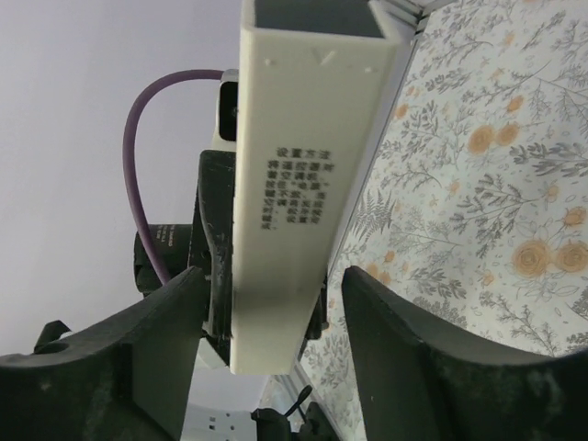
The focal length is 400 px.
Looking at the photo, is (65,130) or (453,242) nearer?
(453,242)

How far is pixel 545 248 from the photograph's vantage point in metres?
0.396

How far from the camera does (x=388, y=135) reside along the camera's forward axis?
73.9 cm

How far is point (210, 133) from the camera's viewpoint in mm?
749

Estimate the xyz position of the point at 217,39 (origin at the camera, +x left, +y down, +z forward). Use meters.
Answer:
(0.140, -0.330, 0.719)

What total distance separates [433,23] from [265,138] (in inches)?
30.04

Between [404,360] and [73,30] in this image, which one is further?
[73,30]

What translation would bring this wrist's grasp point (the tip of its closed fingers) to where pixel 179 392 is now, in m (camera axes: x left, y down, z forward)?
(0.024, 0.028, -0.041)

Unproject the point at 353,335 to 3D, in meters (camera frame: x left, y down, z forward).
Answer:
(-0.019, 0.038, 0.131)

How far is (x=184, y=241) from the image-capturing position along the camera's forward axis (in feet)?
0.991

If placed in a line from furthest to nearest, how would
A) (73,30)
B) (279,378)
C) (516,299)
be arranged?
(279,378) > (73,30) > (516,299)

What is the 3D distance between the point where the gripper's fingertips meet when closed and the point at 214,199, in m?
0.079

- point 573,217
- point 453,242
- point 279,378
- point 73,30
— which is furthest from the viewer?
point 279,378

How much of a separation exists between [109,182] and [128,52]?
0.754 feet

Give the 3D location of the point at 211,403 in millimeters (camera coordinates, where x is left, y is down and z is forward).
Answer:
(183, 405, 863)

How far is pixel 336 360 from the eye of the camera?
667 mm

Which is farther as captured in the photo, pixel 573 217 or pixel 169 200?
pixel 169 200

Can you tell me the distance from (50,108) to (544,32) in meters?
0.733

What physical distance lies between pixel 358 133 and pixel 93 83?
72.7 centimetres

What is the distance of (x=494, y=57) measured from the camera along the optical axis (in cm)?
54.5

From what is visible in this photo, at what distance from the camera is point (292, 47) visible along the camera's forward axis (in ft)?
0.220

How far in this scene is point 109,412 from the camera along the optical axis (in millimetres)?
65

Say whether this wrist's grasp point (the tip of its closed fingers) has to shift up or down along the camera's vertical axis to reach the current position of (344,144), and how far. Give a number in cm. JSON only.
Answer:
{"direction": "up", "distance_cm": 3.5}

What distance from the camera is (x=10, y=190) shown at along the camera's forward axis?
2.174ft

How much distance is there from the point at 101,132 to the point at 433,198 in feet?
1.855

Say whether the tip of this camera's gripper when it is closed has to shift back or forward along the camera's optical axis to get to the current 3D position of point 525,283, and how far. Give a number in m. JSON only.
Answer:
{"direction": "forward", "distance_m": 0.255}

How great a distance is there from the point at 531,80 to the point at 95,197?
2.274 ft
